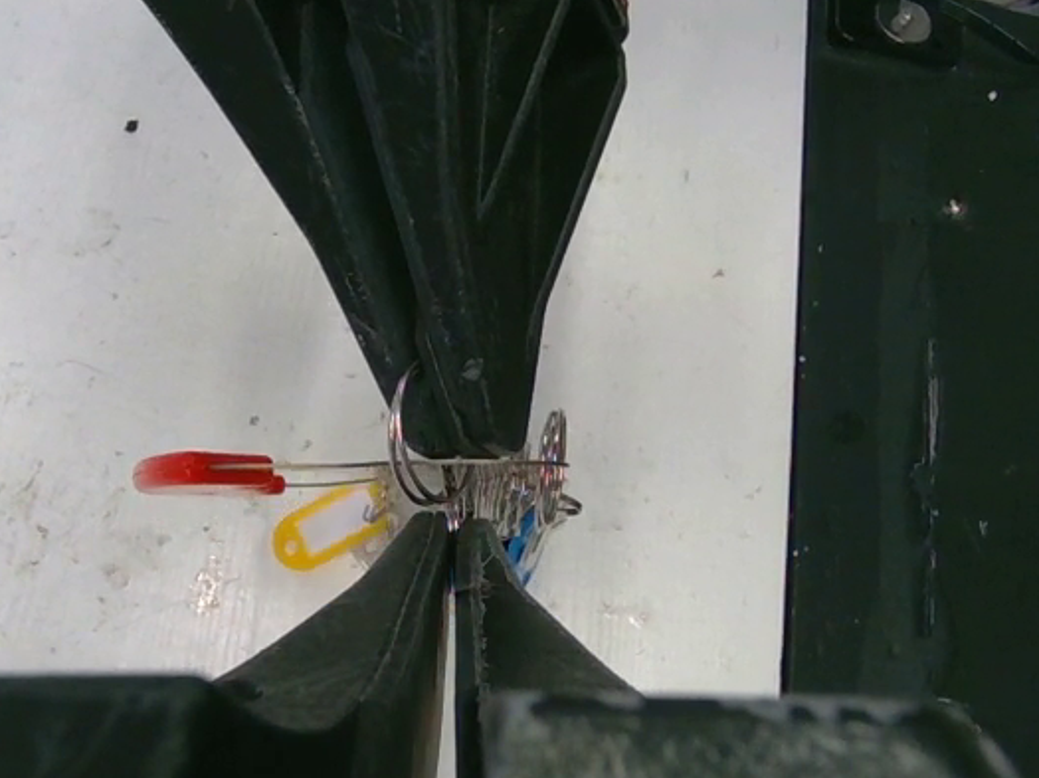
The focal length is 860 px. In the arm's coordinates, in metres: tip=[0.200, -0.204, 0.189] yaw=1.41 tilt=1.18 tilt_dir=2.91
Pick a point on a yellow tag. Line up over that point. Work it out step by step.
Yellow tag: at (323, 533)
Going straight down, the gripper lands at: (397, 616)
Offset right in the image ≈ -0.029 m
Offset up in the image ≈ 0.031 m
Image right, in the arm's axes = (cos(yaw), sin(yaw)) = (cos(1.41), sin(1.41)) = (0.160, 0.987)
Image up, in the arm's axes = (-sin(yaw), cos(yaw)) = (-0.987, 0.160)
Move = offset right · image right + offset up · image up = -0.029 · (0.160, 0.987) + 0.031 · (-0.987, 0.160) = (-0.035, -0.024) m
New position = tip + move = (0.200, -0.204) + (-0.035, -0.024) = (0.165, -0.228) m
Length of the move = √((-0.035)² + (-0.024)²) = 0.042 m
Lined up to begin with (within 0.02 m)? 0.042 ≥ 0.02, so no
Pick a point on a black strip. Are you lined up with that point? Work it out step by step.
Black strip: at (917, 446)
Going straight down, the gripper lands at: (397, 616)
Offset right in the image ≈ 0.224 m
Offset up in the image ≈ 0.078 m
Image right, in the arm's axes = (cos(yaw), sin(yaw)) = (cos(1.41), sin(1.41)) = (0.160, 0.987)
Image up, in the arm's axes = (-sin(yaw), cos(yaw)) = (-0.987, 0.160)
Move = offset right · image right + offset up · image up = 0.224 · (0.160, 0.987) + 0.078 · (-0.987, 0.160) = (-0.041, 0.234) m
New position = tip + move = (0.200, -0.204) + (-0.041, 0.234) = (0.159, 0.030) m
Length of the move = √((-0.041)² + 0.234²) = 0.238 m
Lined up (within 0.02 m)? 0.238 ≥ 0.02, so no
